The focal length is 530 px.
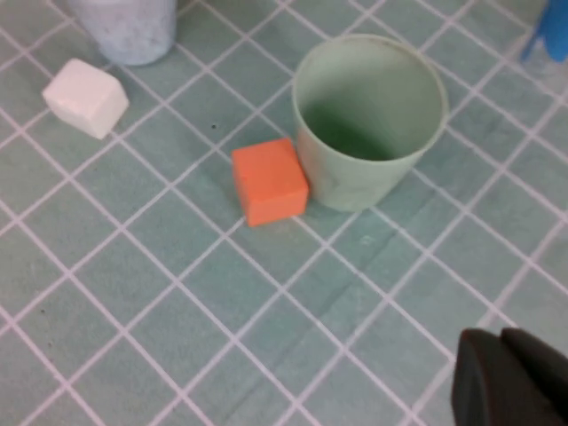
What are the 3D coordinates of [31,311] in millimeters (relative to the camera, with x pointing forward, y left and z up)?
(313, 142, -53)

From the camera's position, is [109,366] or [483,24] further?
[483,24]

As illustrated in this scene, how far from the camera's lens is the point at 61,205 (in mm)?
339

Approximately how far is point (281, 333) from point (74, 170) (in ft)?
0.55

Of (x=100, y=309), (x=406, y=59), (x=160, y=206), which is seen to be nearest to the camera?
(x=406, y=59)

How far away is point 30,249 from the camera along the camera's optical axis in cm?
32.7

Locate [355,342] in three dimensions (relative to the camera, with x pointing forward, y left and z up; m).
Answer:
(0.316, -0.046, -0.072)

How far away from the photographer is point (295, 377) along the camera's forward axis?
307mm

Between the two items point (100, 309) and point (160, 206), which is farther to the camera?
point (160, 206)

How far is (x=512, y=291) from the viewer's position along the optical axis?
335mm

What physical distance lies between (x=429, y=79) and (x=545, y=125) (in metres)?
0.15

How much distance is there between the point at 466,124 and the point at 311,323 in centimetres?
18.3

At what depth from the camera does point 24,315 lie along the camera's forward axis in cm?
31.2

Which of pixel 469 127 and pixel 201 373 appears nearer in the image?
pixel 201 373

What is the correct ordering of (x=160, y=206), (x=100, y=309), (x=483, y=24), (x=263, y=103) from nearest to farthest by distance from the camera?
(x=100, y=309) → (x=160, y=206) → (x=263, y=103) → (x=483, y=24)

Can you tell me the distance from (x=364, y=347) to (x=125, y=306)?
14.2cm

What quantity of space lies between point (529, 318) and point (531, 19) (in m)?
0.24

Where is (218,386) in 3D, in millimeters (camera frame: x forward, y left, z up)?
(302, 33, -93)

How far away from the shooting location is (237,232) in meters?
0.34

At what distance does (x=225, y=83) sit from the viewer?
381 millimetres

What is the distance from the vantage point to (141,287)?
322 mm

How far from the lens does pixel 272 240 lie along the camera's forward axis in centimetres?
33.8

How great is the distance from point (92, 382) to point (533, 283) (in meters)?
0.27
